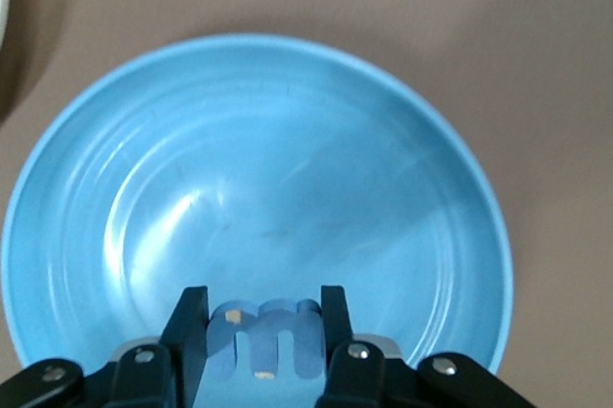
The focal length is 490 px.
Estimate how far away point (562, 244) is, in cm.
20.4
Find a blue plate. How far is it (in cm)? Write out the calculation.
Position in the image: (259, 169)
Opposite edges: (10, 204), (494, 201)
Size in pixels = √((494 − 10)² + (204 − 201)²) = 484 px
Physical size ≈ 18.1 cm
Distance from the camera = focal length × physical size ÷ size in pixels = 490 × 18.1 ÷ 484 = 18.3 cm
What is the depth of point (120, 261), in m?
0.212
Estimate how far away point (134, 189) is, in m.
0.206
